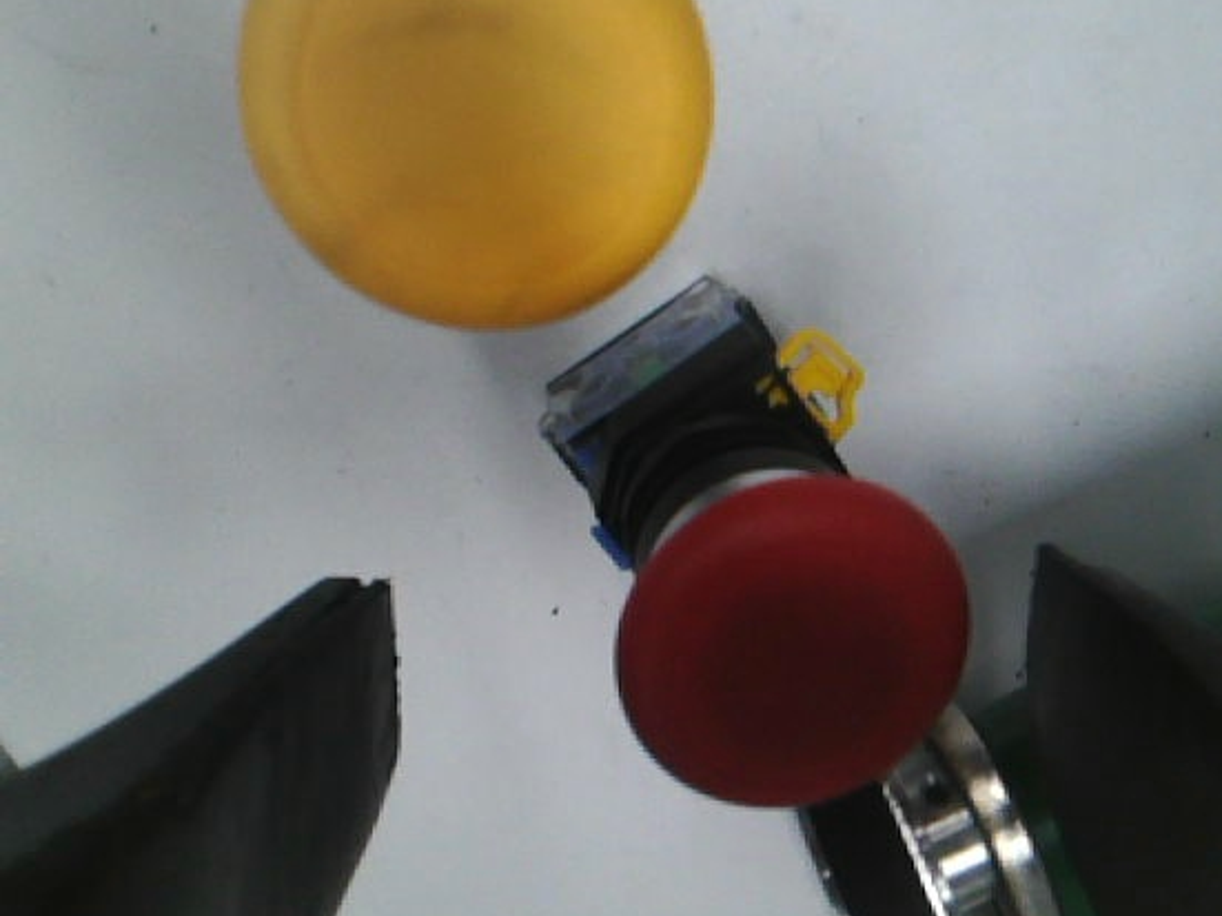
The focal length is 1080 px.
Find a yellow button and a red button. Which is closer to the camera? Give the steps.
Yellow button: pixel (480, 89), depth ≈ 8.7 cm
Red button: pixel (790, 648), depth ≈ 11.2 cm
Compare the depths: 8.7 < 11.2
Closer to the camera: yellow button
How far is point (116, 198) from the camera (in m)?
0.153
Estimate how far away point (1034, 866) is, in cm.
13.4
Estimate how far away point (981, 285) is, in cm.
18.7
